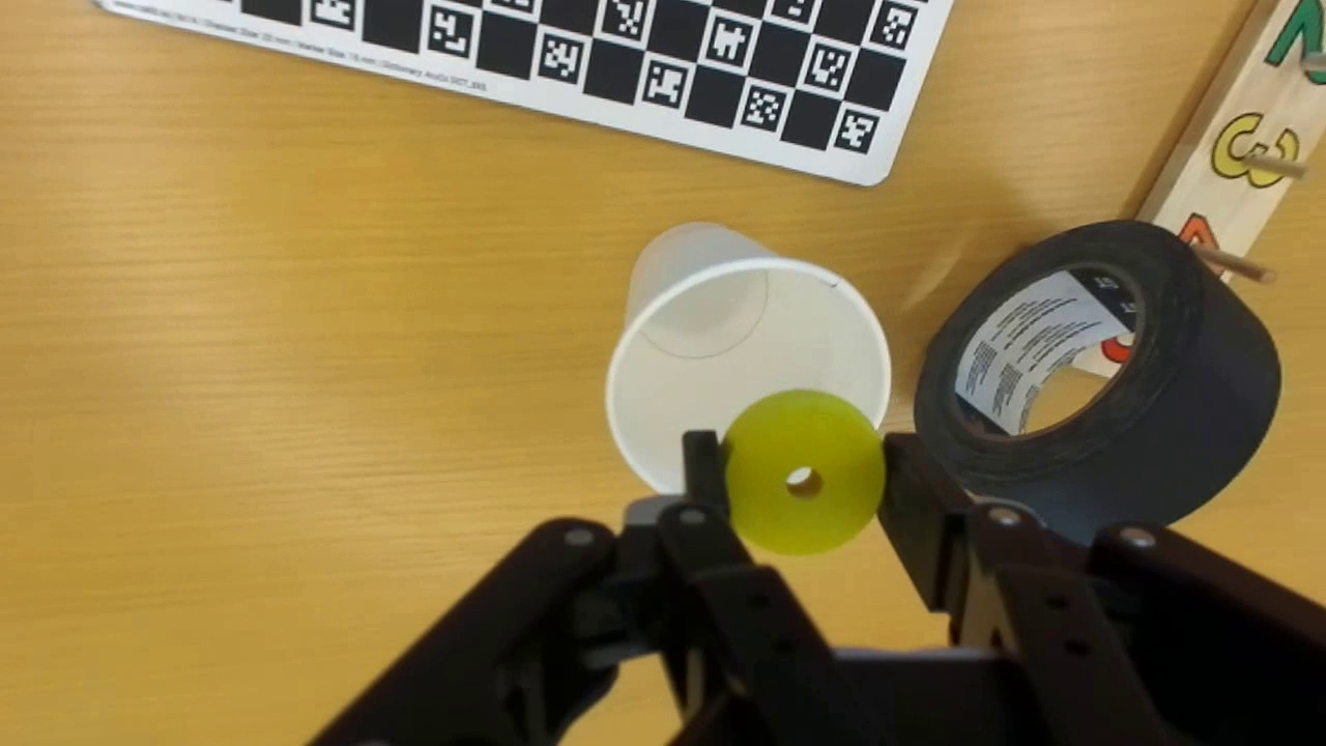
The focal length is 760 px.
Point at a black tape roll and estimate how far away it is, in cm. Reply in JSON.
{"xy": [1191, 383], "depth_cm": 24.4}
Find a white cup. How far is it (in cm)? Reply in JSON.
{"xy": [715, 389], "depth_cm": 32.3}
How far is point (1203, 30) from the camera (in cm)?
30.7
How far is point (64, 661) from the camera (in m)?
0.382
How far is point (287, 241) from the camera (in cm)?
30.2
